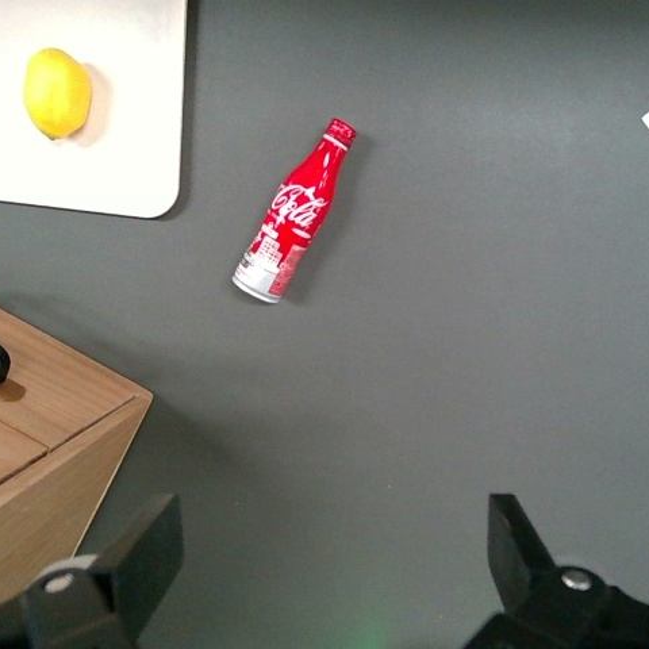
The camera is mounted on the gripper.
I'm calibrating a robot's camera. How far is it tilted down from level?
77 deg
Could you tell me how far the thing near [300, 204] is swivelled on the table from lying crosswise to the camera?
61 deg
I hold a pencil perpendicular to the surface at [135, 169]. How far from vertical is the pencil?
0 deg
